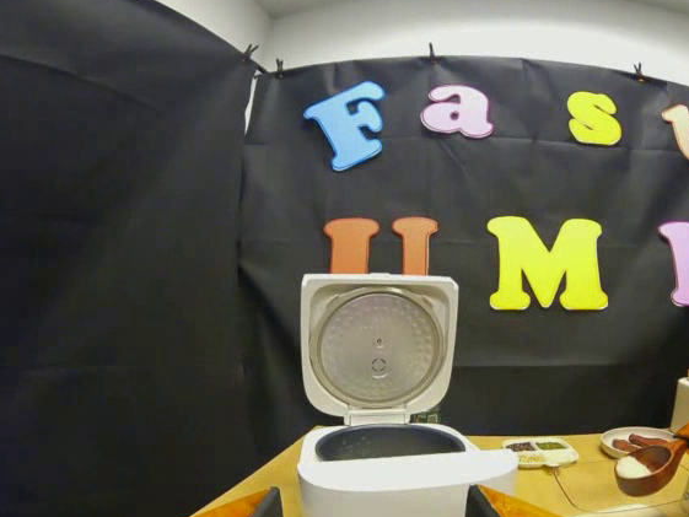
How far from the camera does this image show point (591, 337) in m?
0.91

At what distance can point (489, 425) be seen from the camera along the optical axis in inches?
36.31

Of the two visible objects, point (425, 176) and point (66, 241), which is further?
point (425, 176)

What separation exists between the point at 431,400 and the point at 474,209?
2.428 ft

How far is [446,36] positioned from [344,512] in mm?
1742

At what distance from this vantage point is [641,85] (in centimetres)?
103.6

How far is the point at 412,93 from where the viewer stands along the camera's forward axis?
48.41 inches

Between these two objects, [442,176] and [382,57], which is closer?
[442,176]

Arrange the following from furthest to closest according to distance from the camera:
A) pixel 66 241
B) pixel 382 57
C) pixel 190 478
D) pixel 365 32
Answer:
pixel 365 32, pixel 382 57, pixel 190 478, pixel 66 241

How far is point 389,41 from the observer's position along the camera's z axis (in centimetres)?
165.7

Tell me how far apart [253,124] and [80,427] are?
115.8cm

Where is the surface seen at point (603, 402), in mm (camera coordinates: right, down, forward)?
(723, 431, 847)

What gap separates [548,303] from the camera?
984 mm

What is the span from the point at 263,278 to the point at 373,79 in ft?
2.84

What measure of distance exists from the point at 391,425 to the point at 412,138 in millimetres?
994

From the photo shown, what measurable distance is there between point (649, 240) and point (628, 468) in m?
0.94

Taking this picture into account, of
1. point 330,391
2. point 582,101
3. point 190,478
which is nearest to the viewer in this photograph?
point 330,391

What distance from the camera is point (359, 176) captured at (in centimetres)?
120.2

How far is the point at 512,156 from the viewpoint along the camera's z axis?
3.662ft

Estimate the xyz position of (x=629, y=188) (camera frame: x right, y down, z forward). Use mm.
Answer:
(880, -299, 991)

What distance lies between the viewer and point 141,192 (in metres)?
0.89

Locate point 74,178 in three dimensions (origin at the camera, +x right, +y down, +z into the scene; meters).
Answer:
(-0.617, -0.237, 0.724)

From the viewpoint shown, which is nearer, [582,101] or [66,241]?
[66,241]
